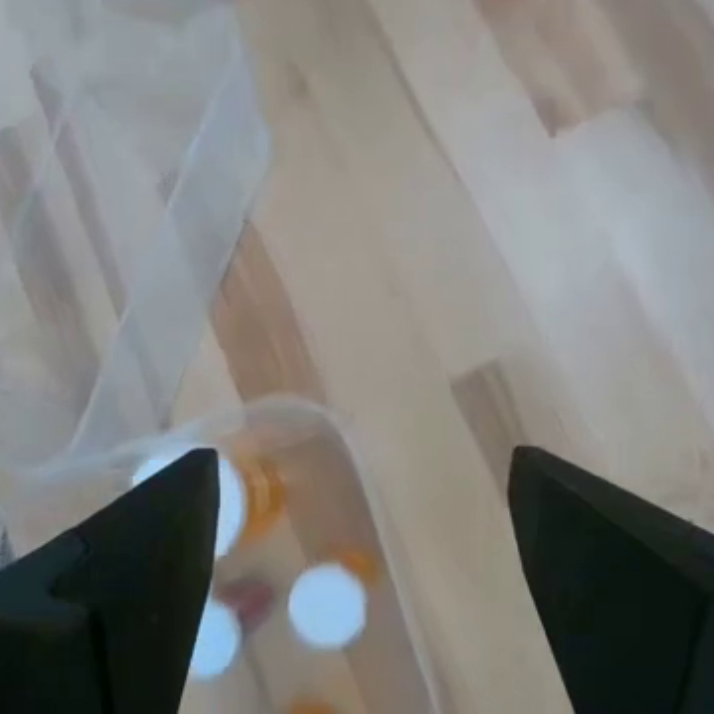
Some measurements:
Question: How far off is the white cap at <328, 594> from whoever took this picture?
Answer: roughly 22.3 cm

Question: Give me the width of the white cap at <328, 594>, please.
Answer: roughly 2.7 cm

